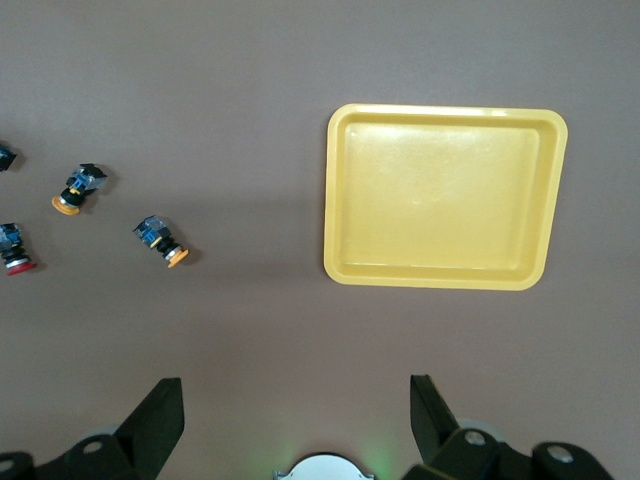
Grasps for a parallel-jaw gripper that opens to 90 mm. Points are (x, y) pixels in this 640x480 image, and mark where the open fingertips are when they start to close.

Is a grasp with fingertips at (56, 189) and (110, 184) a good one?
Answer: Yes

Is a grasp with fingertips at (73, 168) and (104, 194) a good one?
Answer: Yes

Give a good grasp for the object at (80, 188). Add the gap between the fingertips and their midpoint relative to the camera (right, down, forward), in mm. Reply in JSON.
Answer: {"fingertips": [[66, 172], [102, 201]], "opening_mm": 66, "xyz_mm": [-366, -84, 591]}

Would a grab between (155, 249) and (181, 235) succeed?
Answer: Yes

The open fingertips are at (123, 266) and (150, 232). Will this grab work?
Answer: No

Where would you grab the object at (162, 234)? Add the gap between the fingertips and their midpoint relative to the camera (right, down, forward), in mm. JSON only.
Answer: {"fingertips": [[151, 252], [180, 226]], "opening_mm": 66, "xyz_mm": [-246, -3, 607]}

